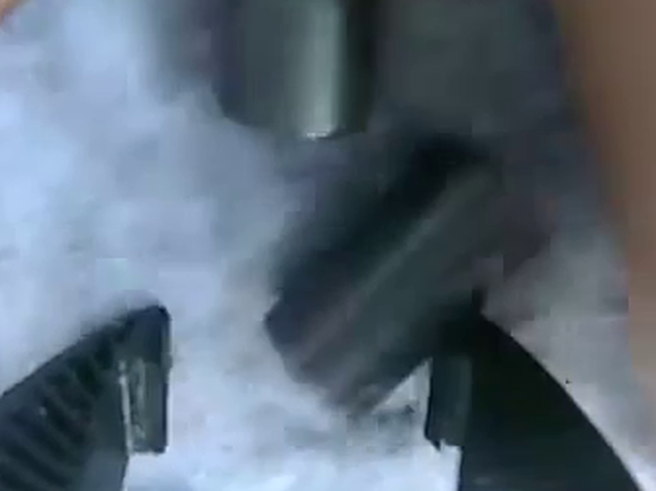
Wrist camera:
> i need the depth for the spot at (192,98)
The spot at (192,98) sits about 11.0 centimeters away.
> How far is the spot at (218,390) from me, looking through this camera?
Estimated at 13.0 centimeters.
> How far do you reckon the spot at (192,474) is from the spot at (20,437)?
I get 4.2 centimeters.
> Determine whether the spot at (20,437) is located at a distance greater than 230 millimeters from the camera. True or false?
False
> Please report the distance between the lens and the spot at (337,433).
About 13.8 centimeters from the camera.
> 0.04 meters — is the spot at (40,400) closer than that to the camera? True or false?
False
